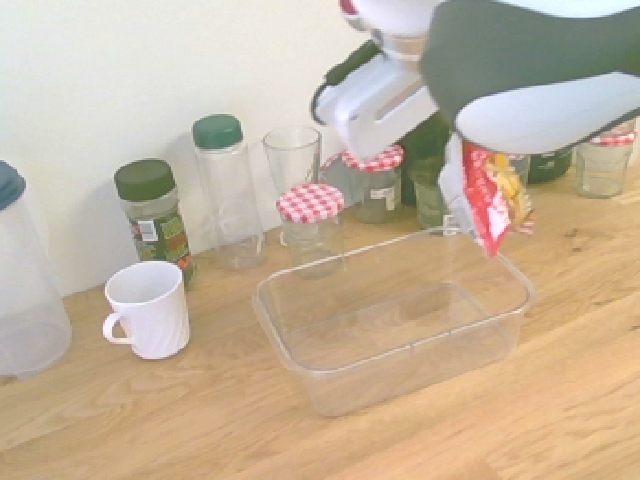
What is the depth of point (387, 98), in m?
0.52
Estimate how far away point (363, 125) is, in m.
0.53
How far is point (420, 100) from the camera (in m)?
0.55
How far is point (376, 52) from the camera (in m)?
0.50
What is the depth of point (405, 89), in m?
0.53
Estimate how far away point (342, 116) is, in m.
0.53
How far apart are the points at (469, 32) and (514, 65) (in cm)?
2.8
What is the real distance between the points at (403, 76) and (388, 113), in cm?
3.6
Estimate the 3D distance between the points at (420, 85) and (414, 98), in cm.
1.1
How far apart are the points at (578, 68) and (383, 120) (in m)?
0.24
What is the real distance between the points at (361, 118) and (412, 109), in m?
0.05
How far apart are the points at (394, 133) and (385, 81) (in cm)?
6.2
